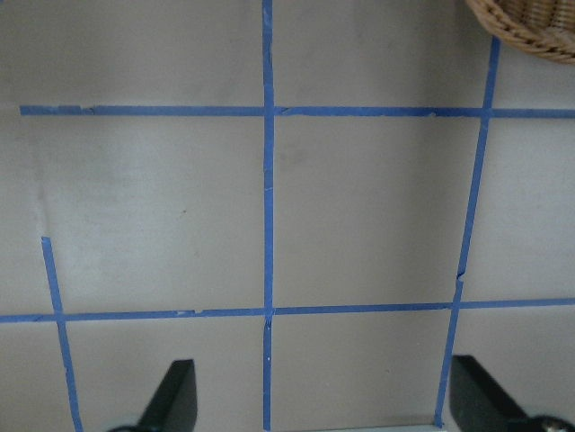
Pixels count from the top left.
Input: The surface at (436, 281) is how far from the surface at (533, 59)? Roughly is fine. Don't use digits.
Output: Twenty-seven centimetres
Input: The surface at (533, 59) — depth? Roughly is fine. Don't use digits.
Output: Forty-four centimetres
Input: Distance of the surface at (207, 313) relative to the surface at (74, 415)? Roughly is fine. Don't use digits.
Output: Twenty-three centimetres
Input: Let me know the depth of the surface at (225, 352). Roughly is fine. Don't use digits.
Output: Fifty-two centimetres
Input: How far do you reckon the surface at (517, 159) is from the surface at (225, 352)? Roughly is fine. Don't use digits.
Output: Forty-two centimetres
